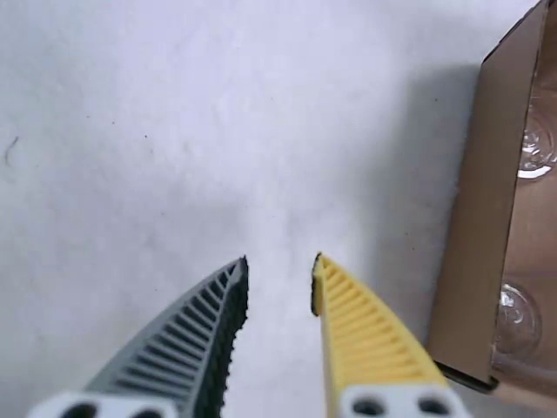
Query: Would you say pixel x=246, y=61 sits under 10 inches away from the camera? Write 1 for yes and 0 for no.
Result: 1
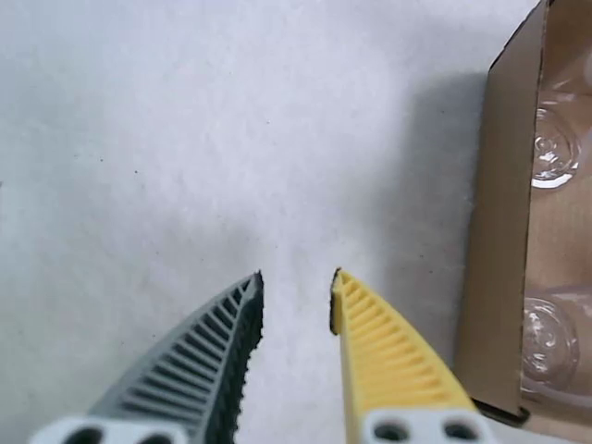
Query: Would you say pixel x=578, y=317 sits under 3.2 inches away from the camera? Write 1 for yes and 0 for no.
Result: 0
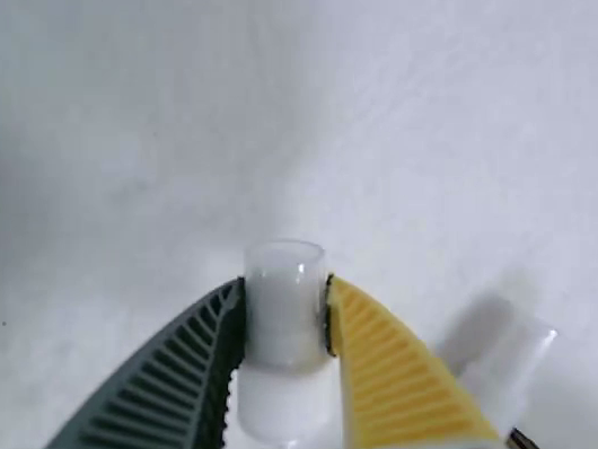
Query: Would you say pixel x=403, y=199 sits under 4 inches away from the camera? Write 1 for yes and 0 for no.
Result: 0
